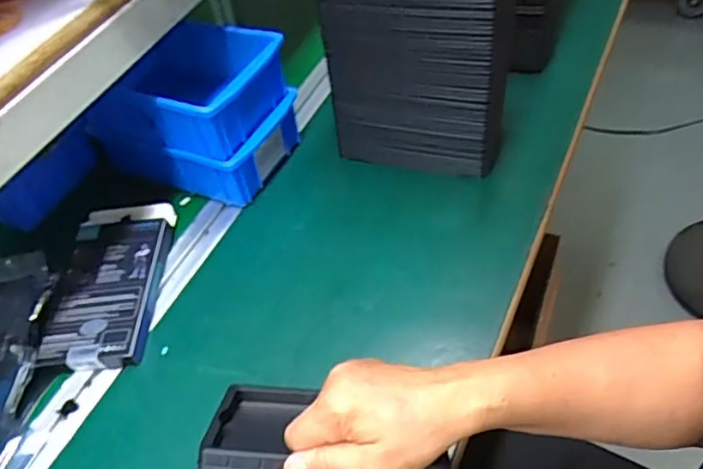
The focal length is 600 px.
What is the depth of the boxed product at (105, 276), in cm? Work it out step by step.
Edges: (124, 207), (82, 371)
Actual span ≈ 16.2 cm
Span in pixels = √((124 - 82)² + (371 - 207)²) = 169 px
Depth = focal length × actual span / span in pixels = 600 × 16.2 / 169 = 57.5 cm
